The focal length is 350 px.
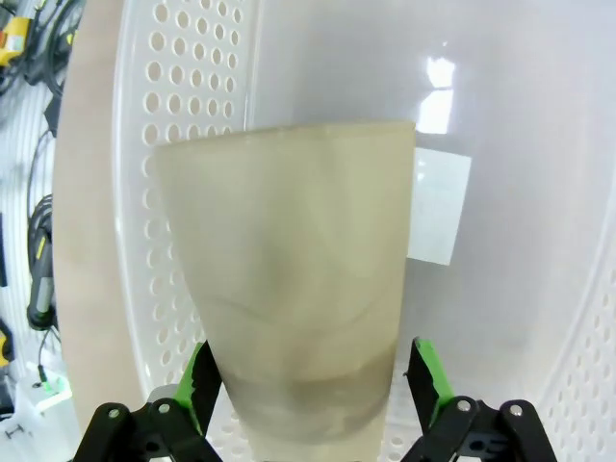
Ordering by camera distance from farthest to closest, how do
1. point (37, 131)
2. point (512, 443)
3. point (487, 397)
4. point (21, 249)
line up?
point (21, 249)
point (37, 131)
point (487, 397)
point (512, 443)

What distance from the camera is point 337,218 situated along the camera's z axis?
8.5cm

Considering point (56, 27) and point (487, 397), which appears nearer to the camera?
point (487, 397)

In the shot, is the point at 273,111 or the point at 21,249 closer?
the point at 273,111

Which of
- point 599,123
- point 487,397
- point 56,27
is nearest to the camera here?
point 599,123

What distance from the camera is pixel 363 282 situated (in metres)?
0.093

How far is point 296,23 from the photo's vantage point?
16.8cm

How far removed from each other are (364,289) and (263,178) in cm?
4.1

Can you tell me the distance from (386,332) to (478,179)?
0.326ft

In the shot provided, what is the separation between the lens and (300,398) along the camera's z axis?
107mm

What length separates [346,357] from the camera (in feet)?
0.333

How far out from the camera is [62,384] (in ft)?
1.500

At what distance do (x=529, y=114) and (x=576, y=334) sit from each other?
12.4cm

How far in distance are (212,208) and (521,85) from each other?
163mm

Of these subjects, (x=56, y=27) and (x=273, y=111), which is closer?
(x=273, y=111)

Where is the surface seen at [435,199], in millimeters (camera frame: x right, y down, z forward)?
(60, -21, 157)

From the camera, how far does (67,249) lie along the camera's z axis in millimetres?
241

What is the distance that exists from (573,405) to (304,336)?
19.3 centimetres

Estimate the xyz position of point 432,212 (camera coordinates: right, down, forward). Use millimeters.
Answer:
(59, -15, 159)

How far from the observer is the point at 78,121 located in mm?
219

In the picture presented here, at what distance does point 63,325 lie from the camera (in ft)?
0.850

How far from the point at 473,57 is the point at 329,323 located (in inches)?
5.95

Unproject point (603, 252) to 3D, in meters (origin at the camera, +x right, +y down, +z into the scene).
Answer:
(0.161, 0.005, 0.142)
